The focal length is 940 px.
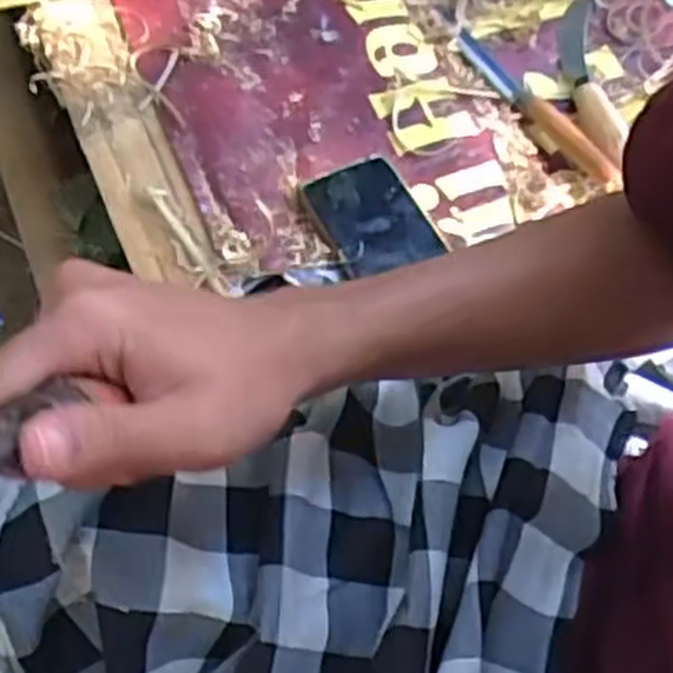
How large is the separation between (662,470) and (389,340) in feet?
0.590

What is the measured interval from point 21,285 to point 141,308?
0.882 metres

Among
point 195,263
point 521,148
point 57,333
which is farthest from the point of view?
point 521,148

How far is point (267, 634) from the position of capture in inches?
14.26

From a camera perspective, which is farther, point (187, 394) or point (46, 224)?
point (46, 224)

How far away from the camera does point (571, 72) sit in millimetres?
784

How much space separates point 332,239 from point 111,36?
0.862ft

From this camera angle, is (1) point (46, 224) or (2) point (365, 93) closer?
(2) point (365, 93)

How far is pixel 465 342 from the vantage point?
36.1cm

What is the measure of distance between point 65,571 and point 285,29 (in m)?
0.531

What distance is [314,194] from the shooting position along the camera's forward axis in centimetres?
68.6

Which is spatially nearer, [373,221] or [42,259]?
[373,221]

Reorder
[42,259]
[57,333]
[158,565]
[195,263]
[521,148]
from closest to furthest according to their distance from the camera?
[57,333]
[158,565]
[195,263]
[521,148]
[42,259]

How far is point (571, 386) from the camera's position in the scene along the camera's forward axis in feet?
1.468

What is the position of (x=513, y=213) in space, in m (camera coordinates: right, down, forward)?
(0.131, -0.091, 0.706)

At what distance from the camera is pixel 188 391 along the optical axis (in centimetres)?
27.4

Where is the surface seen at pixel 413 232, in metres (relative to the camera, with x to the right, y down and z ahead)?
(0.056, -0.076, 0.688)

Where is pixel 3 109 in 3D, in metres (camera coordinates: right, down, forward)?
(-0.365, -0.249, 1.011)

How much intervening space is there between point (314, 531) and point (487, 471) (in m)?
0.095

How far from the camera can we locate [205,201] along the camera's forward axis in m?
0.688

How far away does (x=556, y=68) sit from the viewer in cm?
78.7

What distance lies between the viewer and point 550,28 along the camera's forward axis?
0.805 m

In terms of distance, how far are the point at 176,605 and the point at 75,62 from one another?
0.503 metres
